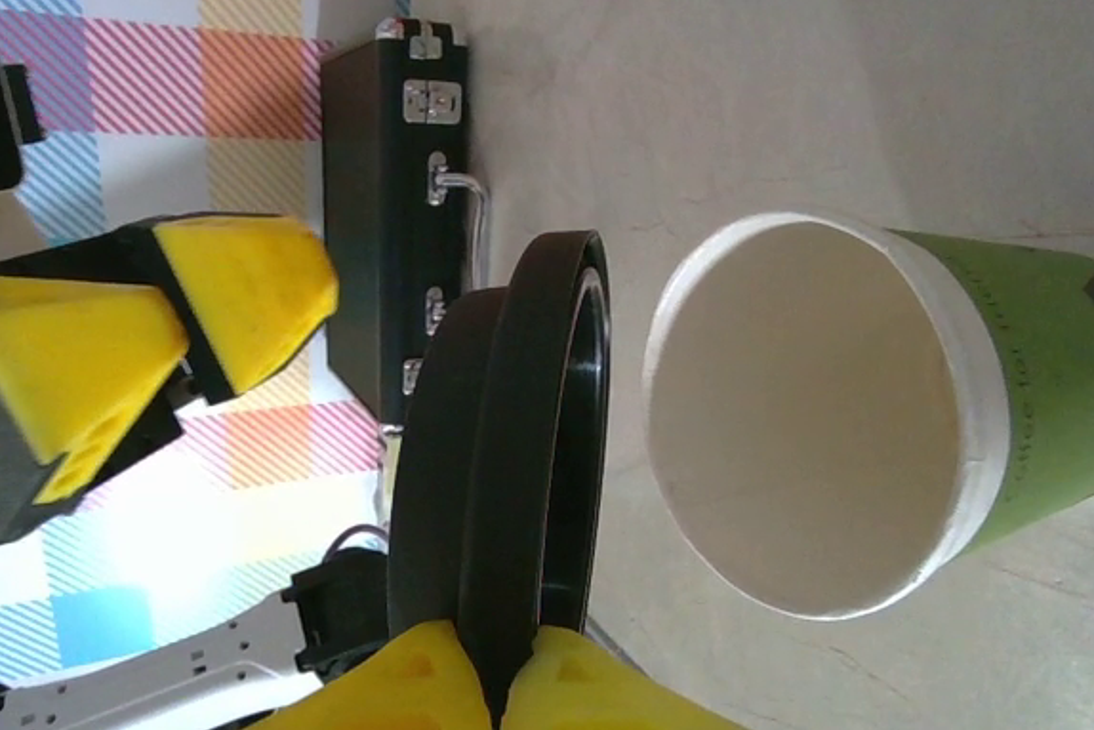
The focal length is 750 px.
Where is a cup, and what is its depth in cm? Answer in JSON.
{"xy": [826, 410], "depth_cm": 16.5}
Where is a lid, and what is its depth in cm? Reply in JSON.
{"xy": [521, 467], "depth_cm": 8.6}
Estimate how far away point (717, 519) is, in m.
0.19
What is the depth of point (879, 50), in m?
0.24
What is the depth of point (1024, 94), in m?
0.21
